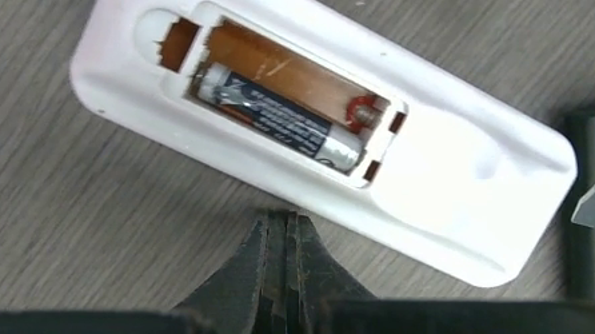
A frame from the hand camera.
Sanity check: how long is the dark battery @ (275,116) really?
4.4 centimetres

Let's figure out how wide the dark battery @ (275,116) is.
1.0 centimetres

In this picture, how far from the camera is the dark battery @ (275,116)?
12.8 centimetres

